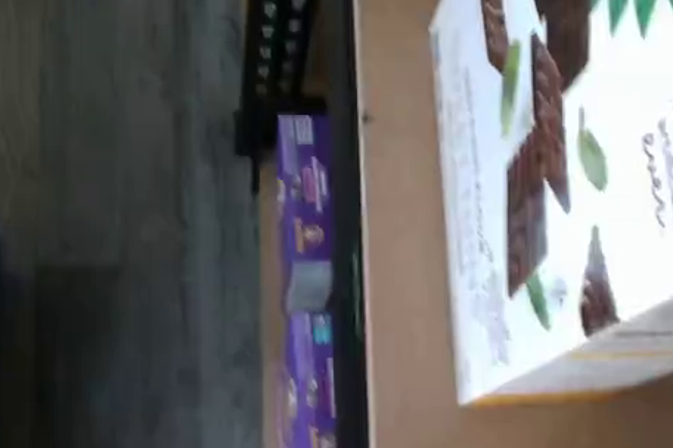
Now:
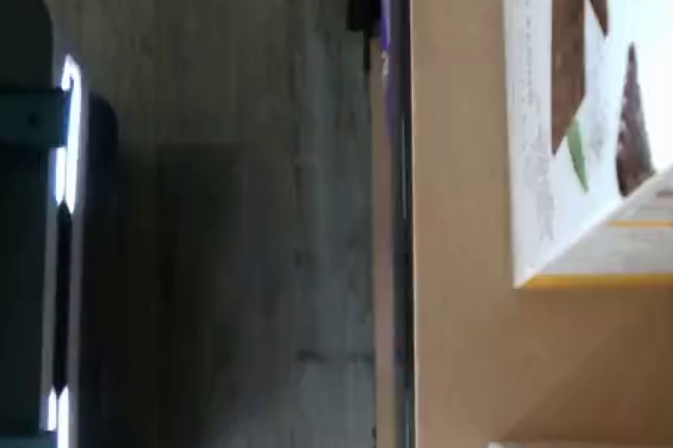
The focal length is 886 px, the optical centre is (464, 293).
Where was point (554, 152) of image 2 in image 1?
[510, 295]
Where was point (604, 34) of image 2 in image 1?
[565, 210]
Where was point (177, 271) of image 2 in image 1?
[53, 393]
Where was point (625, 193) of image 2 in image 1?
[589, 333]
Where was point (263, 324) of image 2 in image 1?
[144, 446]
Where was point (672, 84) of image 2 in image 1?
[635, 259]
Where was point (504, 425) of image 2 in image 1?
out of view
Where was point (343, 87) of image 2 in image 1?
[230, 208]
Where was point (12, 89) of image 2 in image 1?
out of view
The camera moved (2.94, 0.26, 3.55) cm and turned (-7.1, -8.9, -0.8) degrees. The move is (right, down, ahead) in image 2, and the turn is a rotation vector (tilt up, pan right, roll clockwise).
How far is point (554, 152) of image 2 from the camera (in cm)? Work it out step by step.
In image 1: (510, 295)
Lens distortion: small
With the camera's turn undone = (510, 295) rotated by (7.1, 8.9, 0.8) degrees = (652, 185)
Shift in x = 652 - 554 = 98 px
Pixels from centre = 652 - 464 = 188 px
Depth = (focal length · move right - pixels from centre · move ahead) / shift = (886 · 2.94 - 188 · 3.55) / 98 = (2604.84 - 667.4) / 98 = 1937.44 / 98 = 19.8 cm
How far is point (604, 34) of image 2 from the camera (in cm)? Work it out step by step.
In image 1: (565, 210)
Lens distortion: small
With the camera's turn undone = (565, 210) rotated by (7.1, 8.9, 0.8) degrees = (714, 95)
Shift in x = 714 - 604 = 110 px
Pixels from centre = 714 - 464 = 250 px
Depth = (focal length · move right - pixels from centre · move ahead) / shift = (886 · 2.94 - 250 · 3.55) / 110 = (2604.84 - 887.5) / 110 = 1717.34 / 110 = 15.6 cm
